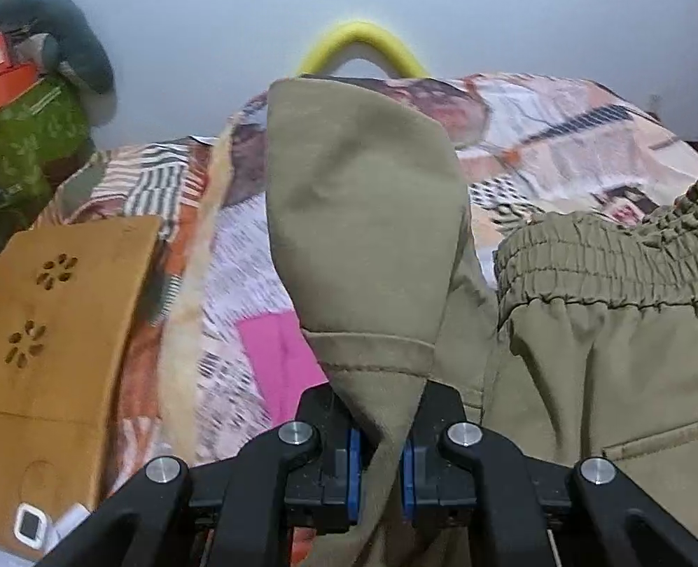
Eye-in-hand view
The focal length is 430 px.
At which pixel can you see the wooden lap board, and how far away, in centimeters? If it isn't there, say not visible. (35,343), 44.6 centimeters
